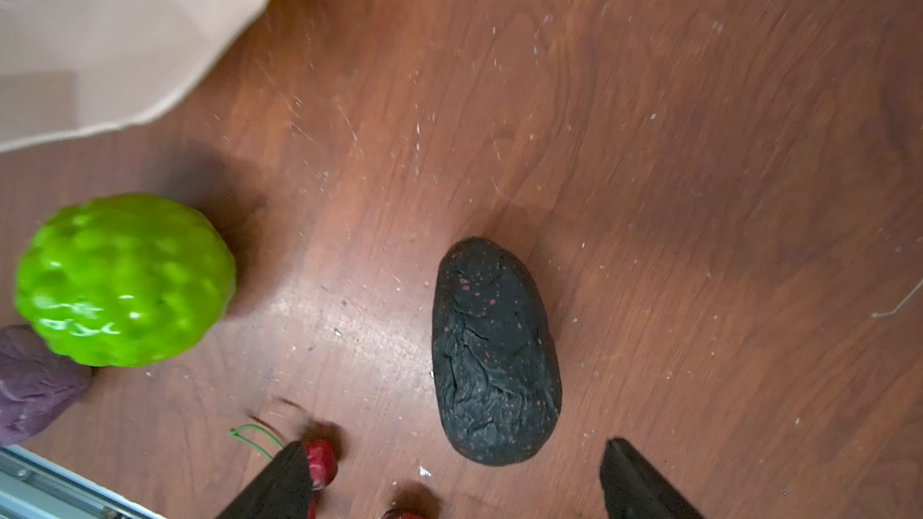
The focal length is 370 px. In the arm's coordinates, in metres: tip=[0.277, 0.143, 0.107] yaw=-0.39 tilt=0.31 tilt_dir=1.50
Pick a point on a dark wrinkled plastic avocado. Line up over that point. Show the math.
Dark wrinkled plastic avocado: pixel (495, 353)
Where the gripper would land: (466, 361)
Error right in the picture ≈ 0.011 m
Error up in the picture ≈ 0.004 m
Picture right, in the arm's axes = (cos(yaw), sin(yaw)) = (cos(-0.39), sin(-0.39)) = (0.925, -0.380)
Picture up, in the arm's axes = (-sin(yaw), cos(yaw)) = (0.380, 0.925)
Move = error right × picture right + error up × picture up = 0.011 × (0.925, -0.380) + 0.004 × (0.380, 0.925) = (0.012, 0.000) m
New position = tip + move = (0.277, 0.143) + (0.012, 0.000) = (0.289, 0.143) m
Distance to move = √(0.012² + 0.000²) = 0.012 m
Already lined up (within 0.02 m)? 0.012 < 0.02, so yes
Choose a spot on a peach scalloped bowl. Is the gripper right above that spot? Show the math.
Peach scalloped bowl: pixel (91, 41)
Where the gripper would land: (466, 361)
Error right in the picture ≈ -0.182 m
Error up in the picture ≈ 0.128 m
Picture right, in the arm's axes = (cos(yaw), sin(yaw)) = (cos(-0.39), sin(-0.39)) = (0.925, -0.380)
Picture up, in the arm's axes = (-sin(yaw), cos(yaw)) = (0.380, 0.925)
Move = error right × picture right + error up × picture up = -0.182 × (0.925, -0.380) + 0.128 × (0.380, 0.925) = (-0.120, 0.188) m
New position = tip + move = (0.277, 0.143) + (-0.120, 0.188) = (0.157, 0.331) m
Distance to move = √((-0.120)² + 0.188²) = 0.223 m
Lined up (within 0.02 m)? 0.223 ≥ 0.02, so no
